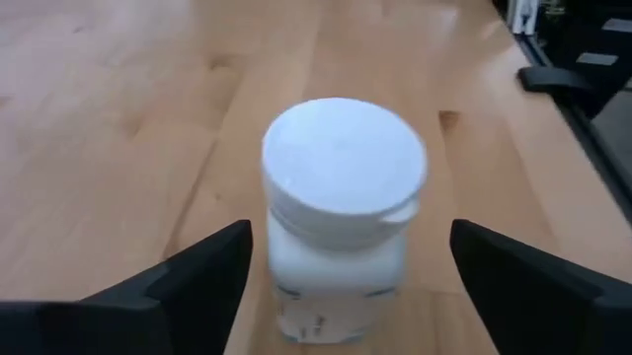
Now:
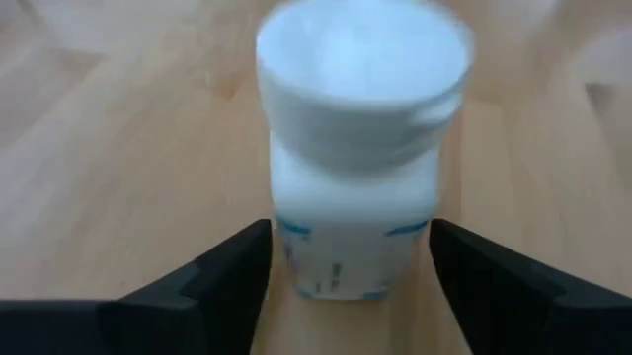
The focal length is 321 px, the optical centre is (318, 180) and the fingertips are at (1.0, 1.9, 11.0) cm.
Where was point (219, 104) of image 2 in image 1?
[126, 138]
